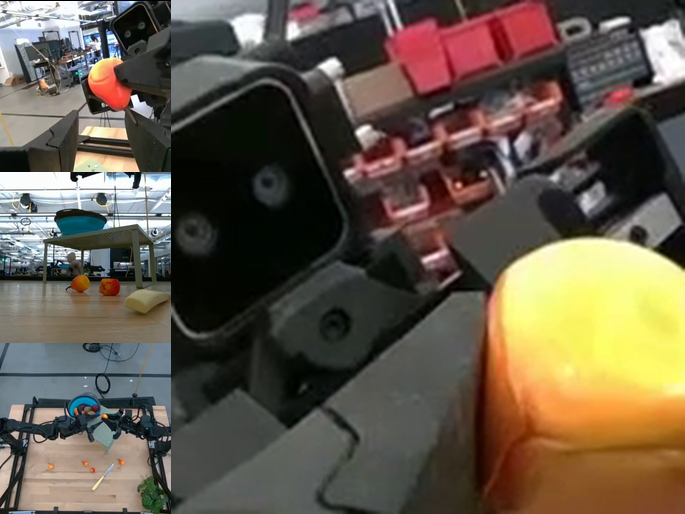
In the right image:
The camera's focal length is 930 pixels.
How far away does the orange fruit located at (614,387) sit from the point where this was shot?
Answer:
3.3 in.
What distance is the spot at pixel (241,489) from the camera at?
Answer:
2.6 in.
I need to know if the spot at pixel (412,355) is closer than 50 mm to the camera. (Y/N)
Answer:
N.
